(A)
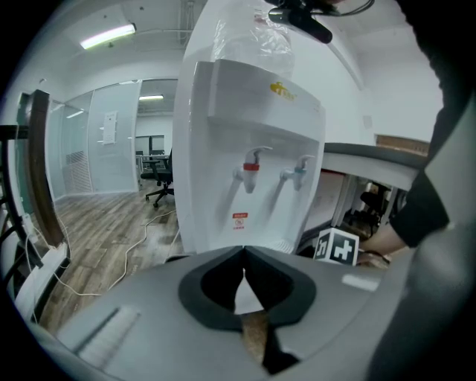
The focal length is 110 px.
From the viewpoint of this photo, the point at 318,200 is 33.5 inches away.
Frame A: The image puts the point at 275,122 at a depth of 6.4 inches.
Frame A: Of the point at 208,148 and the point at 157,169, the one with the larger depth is the point at 157,169.
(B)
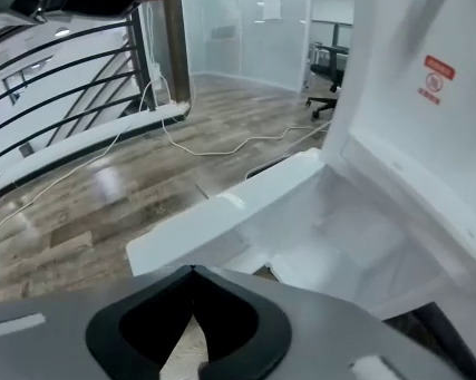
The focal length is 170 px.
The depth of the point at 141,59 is 33.8 inches.
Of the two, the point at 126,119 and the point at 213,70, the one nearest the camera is the point at 126,119.
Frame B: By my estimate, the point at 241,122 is 49.8 inches from the camera.
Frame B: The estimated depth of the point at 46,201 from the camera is 20.8 inches.
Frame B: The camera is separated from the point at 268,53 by 89.2 inches.
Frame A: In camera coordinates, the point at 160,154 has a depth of 165.5 inches.
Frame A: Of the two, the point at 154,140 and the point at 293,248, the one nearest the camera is the point at 293,248.
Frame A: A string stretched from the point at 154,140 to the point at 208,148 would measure 221.9 inches.
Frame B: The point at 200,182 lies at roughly 29.8 inches from the camera.
